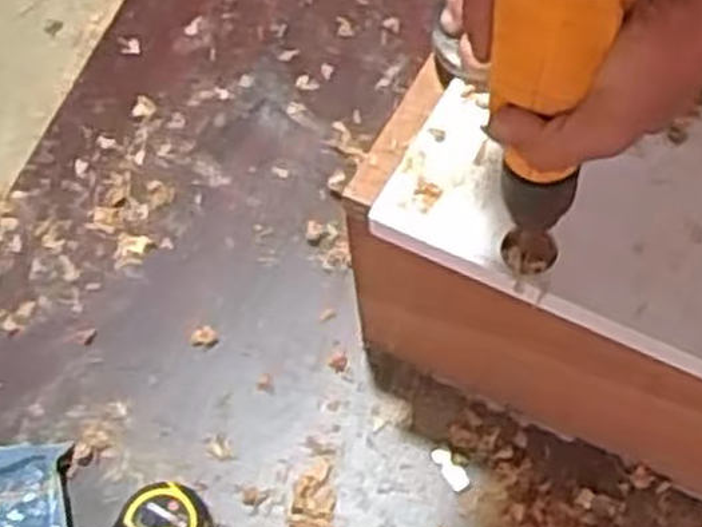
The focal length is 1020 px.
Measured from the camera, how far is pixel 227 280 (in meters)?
0.89

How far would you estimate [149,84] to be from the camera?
1.00 meters

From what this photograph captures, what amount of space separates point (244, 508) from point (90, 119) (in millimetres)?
406

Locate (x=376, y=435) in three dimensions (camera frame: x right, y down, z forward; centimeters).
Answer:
(2.1, 13.8, 80.6)

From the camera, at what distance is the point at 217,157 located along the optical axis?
3.161 ft

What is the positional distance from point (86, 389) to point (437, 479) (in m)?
0.30

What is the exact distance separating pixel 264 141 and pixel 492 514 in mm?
414

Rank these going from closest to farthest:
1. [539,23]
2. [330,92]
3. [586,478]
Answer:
1. [539,23]
2. [586,478]
3. [330,92]

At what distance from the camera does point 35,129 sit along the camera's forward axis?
101.2 centimetres

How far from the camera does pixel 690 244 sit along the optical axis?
61.2 centimetres

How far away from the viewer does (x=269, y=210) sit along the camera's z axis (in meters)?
0.92

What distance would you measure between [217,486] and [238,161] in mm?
312

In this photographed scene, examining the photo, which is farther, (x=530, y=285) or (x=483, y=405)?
(x=483, y=405)

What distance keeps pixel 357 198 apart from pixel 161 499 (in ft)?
0.90

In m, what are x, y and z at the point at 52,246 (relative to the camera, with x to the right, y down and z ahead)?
(-0.258, -0.012, 0.916)

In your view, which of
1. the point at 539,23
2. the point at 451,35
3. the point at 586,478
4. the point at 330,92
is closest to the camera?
the point at 539,23

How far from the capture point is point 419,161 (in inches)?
25.86

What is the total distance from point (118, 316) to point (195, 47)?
0.969 feet

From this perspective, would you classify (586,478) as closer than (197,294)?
Yes

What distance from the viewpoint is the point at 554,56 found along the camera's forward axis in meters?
0.44

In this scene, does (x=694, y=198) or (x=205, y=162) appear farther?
(x=205, y=162)

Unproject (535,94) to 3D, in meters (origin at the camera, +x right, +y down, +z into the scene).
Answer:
(0.083, -0.075, 0.460)

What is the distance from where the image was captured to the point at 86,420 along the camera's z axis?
82.8 cm
